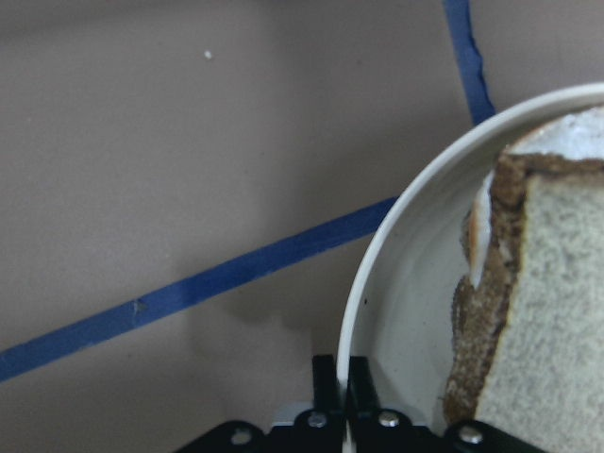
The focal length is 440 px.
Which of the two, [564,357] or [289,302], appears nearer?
[564,357]

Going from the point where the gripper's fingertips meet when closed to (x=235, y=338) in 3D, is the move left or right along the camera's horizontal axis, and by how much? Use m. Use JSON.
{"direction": "left", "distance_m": 0.038}

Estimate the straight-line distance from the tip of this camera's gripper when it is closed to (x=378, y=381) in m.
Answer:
0.02

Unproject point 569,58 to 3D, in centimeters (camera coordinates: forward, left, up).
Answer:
(16.2, -9.8, 6.3)

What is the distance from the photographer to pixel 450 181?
0.499ft

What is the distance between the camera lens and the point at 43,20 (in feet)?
0.43

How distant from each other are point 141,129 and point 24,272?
0.201 ft

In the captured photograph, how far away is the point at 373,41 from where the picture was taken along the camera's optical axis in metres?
0.15

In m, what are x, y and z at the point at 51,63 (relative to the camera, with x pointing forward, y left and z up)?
(0.135, 0.078, 0.051)

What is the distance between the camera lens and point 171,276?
15.2 cm

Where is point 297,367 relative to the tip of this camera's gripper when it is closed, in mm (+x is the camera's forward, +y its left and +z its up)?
(6, 15, 5)

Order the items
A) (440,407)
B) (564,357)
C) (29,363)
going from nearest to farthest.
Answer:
(564,357) < (29,363) < (440,407)

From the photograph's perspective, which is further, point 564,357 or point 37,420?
point 37,420

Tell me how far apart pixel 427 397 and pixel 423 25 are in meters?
0.14

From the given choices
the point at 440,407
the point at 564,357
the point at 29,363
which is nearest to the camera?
the point at 564,357

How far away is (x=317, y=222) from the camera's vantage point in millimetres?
157

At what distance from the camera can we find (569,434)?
0.14m

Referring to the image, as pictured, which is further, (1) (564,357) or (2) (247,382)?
(2) (247,382)

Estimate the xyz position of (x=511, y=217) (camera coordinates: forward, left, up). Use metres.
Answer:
(0.113, -0.053, 0.003)

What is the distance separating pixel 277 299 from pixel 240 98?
72 millimetres

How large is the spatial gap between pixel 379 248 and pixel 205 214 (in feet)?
0.20

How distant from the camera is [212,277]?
155 millimetres

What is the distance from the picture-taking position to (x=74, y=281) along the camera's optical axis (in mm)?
147

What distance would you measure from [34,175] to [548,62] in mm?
183

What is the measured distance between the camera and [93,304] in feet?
0.49

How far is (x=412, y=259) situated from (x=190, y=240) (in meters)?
0.08
